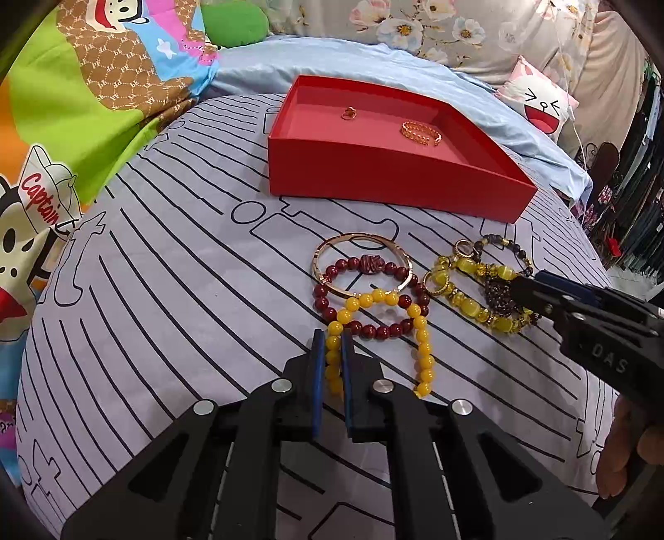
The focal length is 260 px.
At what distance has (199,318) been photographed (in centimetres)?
12.4

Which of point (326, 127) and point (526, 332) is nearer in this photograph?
point (526, 332)

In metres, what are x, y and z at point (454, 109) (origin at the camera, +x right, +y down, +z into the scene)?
(0.183, -0.241, 0.297)

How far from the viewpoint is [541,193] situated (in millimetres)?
291

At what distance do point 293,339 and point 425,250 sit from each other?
4.41 inches

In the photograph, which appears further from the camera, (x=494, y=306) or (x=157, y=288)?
(x=494, y=306)

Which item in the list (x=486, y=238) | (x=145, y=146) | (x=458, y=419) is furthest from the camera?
(x=145, y=146)

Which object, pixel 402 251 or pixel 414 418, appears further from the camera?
pixel 402 251

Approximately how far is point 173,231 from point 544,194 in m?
0.49

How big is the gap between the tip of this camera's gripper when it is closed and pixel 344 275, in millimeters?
41

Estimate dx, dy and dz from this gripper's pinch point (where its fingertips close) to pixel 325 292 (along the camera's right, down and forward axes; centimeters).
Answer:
(-0.3, -2.2, 1.3)

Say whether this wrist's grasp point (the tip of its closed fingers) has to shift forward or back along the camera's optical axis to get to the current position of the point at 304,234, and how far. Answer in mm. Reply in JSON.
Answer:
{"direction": "forward", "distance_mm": 39}

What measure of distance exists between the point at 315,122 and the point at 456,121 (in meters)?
0.21

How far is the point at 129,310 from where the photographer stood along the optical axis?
11.7 centimetres

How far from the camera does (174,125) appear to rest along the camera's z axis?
0.26 m

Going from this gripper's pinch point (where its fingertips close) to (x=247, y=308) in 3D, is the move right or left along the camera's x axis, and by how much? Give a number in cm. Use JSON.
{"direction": "left", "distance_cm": 4.6}

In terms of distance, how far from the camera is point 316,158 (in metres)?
0.16

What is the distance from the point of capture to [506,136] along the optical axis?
46.4 cm

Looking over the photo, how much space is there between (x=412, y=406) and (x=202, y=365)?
0.10 meters

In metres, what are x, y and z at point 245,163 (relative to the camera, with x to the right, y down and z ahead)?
(-0.081, -0.098, 0.212)

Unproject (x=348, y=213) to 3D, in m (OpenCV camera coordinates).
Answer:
(0.012, -0.042, 0.187)

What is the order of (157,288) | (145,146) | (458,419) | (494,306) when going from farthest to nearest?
(145,146) > (494,306) > (157,288) > (458,419)

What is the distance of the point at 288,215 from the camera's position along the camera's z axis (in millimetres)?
178

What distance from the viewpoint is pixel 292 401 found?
7.3 centimetres

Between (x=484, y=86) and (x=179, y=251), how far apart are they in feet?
4.63

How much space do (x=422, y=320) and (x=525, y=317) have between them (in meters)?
0.09

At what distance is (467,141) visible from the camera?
0.28m
